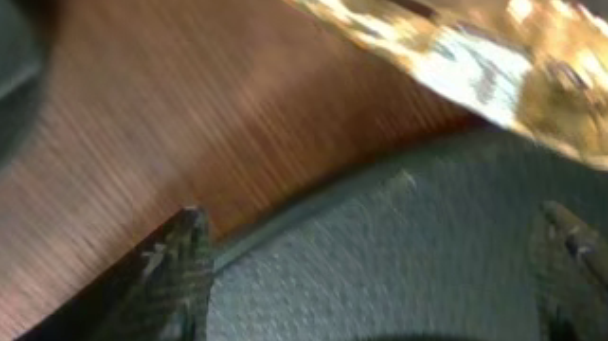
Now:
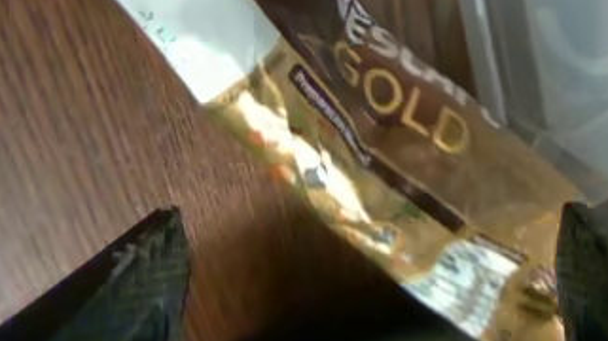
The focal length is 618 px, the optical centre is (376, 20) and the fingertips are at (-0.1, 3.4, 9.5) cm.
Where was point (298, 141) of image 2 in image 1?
out of view
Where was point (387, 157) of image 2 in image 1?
out of view
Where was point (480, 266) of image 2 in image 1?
[482, 58]
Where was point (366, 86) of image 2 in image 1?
out of view
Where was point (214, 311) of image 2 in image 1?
[311, 147]
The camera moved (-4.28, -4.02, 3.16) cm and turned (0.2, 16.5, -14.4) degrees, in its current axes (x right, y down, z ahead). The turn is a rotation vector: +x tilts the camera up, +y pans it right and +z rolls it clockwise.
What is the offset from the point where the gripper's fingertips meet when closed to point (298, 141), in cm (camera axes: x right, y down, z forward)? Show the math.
In image 1: out of view, so can't triangulate
Estimated depth: about 10.4 cm
Right of the camera = (x - centre x) * depth / focal length = (298 - 376) * 10.4 / 618 = -1.3 cm
Down from the camera = (y - centre y) * depth / focal length = (141 - 20) * 10.4 / 618 = 2.0 cm
From the fingertips = (right, down, depth) - fingertips = (-1.3, 2.0, 10.4) - (-0.1, 3.4, 9.5) = (-1.2, -1.4, 0.9) cm
Would closing now pinch that exact spot? maybe
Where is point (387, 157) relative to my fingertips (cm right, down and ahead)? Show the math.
In image 1: out of view, so can't triangulate
Estimated depth: about 10.9 cm
Right of the camera = (x - centre x) * depth / focal length = (387 - 376) * 10.9 / 618 = 0.2 cm
Down from the camera = (y - centre y) * depth / focal length = (157 - 20) * 10.9 / 618 = 2.4 cm
From the fingertips = (right, down, depth) - fingertips = (0.2, 2.4, 10.9) - (-0.1, 3.4, 9.5) = (0.3, -1.0, 1.4) cm
Would closing now pinch that exact spot? no
